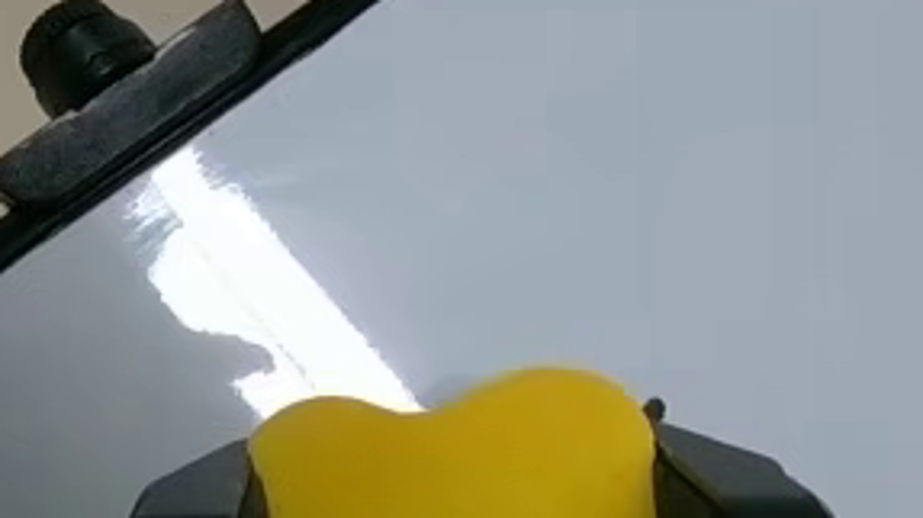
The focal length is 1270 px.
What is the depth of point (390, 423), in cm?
9.6
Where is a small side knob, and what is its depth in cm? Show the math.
Location: (75, 46)
Edges: (31, 83), (122, 17)
Size in pixels = sqrt((122 - 31)^2 + (83 - 17)^2) = 112 px
Actual size: about 1.2 cm
Depth = focal length * actual size / size in pixels = 1270 * 1.2 / 112 = 13.6 cm
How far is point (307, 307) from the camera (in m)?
0.123
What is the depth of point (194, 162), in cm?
13.0
